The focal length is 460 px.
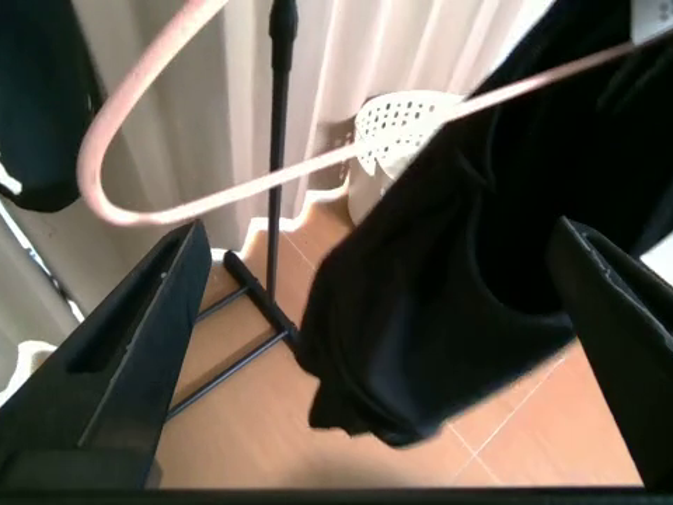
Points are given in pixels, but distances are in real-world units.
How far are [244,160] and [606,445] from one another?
115.0 cm

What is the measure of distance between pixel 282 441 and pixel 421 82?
3.320 ft

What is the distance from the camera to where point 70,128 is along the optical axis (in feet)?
1.814

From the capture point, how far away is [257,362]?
3.696 ft

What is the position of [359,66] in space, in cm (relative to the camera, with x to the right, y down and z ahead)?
(5.4, -42.9, 105.2)

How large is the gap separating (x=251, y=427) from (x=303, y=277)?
41.9cm

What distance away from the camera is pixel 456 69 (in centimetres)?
134.0

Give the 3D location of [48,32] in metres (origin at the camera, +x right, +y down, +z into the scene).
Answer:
(-0.310, -0.237, 0.498)

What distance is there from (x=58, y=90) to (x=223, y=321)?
74.4cm

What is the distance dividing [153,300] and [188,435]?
3.322 ft

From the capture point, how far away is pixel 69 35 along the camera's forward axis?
1.747 feet

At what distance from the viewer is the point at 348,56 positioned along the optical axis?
1009 millimetres

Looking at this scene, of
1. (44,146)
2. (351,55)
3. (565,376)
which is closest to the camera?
(44,146)

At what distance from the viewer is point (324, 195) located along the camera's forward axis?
1.410 metres

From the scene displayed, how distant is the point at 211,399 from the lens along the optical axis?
1.068 m

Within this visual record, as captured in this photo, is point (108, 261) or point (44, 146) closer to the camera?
point (44, 146)

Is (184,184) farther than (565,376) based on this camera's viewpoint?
No

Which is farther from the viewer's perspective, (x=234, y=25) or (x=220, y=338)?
(x=220, y=338)

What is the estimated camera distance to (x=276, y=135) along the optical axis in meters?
0.682

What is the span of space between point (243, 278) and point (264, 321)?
131mm

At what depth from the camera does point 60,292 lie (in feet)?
3.020

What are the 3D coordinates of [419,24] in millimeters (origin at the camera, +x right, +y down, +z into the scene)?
(200, -545, 1084)

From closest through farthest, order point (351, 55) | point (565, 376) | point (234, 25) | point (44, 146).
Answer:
point (44, 146)
point (234, 25)
point (351, 55)
point (565, 376)
